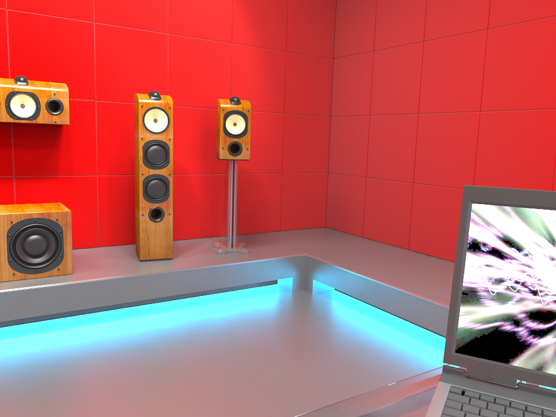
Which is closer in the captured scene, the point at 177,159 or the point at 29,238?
the point at 29,238

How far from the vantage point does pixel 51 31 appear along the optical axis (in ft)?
9.88

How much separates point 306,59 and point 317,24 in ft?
1.06

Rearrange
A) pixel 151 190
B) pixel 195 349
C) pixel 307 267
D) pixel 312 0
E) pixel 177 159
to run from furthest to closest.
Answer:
pixel 312 0
pixel 177 159
pixel 307 267
pixel 151 190
pixel 195 349

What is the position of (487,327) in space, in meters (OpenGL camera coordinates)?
(0.29, -0.17, -0.67)

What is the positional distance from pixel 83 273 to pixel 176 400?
3.75 feet

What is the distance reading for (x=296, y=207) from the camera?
4.22 metres

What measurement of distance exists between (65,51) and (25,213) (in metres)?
1.16

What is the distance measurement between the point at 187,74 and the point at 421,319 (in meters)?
2.33

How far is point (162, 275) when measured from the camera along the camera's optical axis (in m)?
2.79

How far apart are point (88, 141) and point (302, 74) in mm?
1834

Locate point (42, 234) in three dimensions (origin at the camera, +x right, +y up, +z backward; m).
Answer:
(-1.27, -0.14, -2.60)

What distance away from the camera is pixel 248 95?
3817 mm

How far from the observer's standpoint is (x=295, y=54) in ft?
13.1

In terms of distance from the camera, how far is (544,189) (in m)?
2.72

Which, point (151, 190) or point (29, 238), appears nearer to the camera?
point (29, 238)

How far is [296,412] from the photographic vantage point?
184cm

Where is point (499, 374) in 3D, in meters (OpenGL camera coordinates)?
(0.30, -0.23, -0.66)

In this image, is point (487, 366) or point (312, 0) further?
point (312, 0)

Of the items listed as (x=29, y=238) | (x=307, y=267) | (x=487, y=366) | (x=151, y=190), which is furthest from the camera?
(x=307, y=267)

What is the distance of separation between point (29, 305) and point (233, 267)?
3.80 feet

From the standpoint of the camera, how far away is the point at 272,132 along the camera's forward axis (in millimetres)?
3982

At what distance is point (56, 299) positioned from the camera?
2.50 meters
